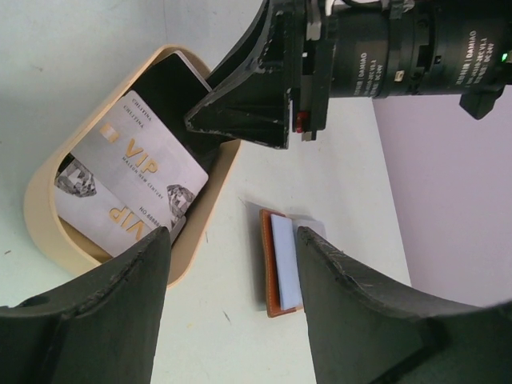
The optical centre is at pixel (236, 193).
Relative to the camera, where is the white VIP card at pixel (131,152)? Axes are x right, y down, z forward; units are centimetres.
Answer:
(-6.8, -2.7, 22.4)
